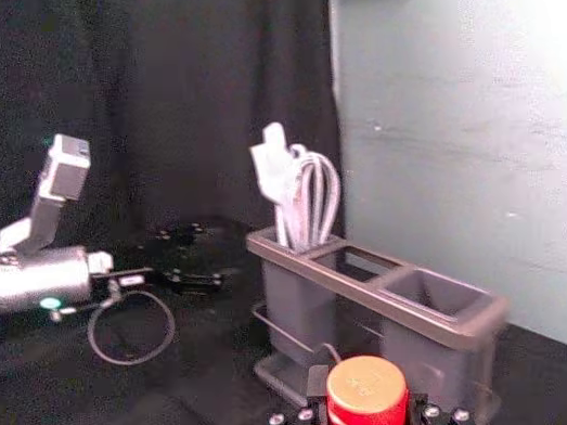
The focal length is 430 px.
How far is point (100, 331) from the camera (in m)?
0.538
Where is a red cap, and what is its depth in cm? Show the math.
Position in the image: (365, 385)
Edge pixels: (327, 406), (406, 406)
Size in pixels = 406 - 327 = 79 px
True size ≈ 2.4 cm
Distance = focal length · true size / size in pixels = 430 · 2.4 / 79 = 13.1 cm
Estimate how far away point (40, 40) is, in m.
0.693
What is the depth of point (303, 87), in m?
0.970
